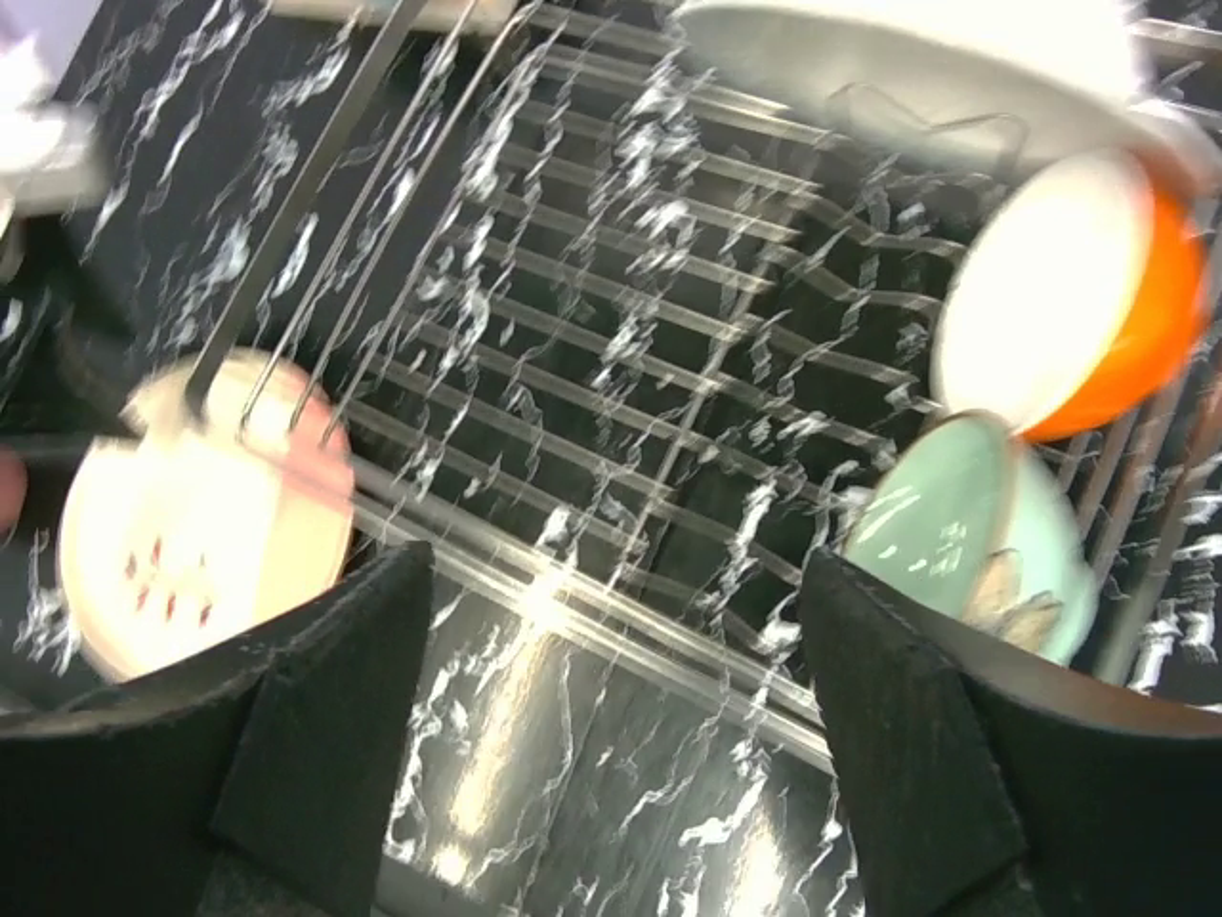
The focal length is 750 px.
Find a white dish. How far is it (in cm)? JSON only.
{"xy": [193, 543], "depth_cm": 46.2}
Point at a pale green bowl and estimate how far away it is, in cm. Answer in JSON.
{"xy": [969, 526], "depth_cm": 25.9}
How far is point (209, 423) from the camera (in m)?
0.483
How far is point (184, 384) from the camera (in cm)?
49.6
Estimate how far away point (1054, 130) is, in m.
0.288
